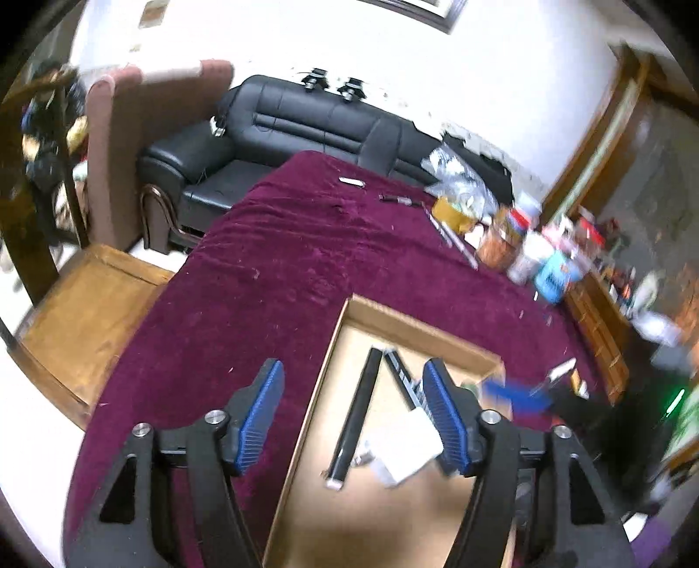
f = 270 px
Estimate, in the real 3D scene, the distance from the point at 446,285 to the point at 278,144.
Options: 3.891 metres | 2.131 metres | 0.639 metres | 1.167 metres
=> 1.167 metres
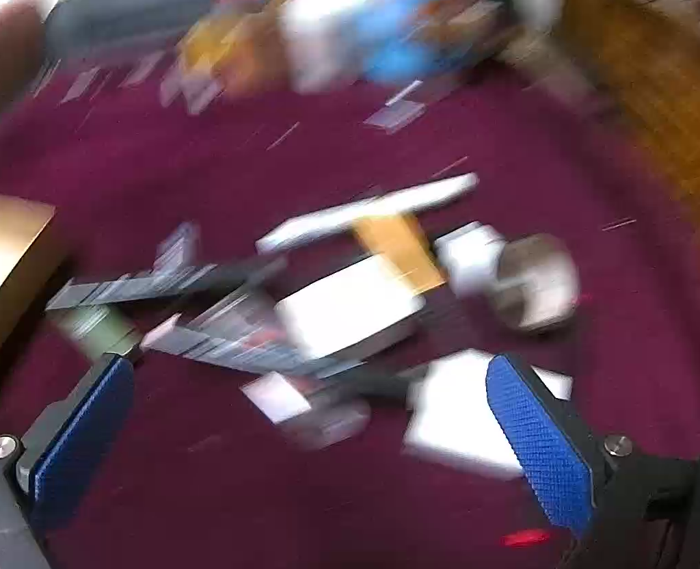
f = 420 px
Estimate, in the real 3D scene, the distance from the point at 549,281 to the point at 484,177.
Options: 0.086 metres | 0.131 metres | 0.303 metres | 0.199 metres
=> 0.131 metres
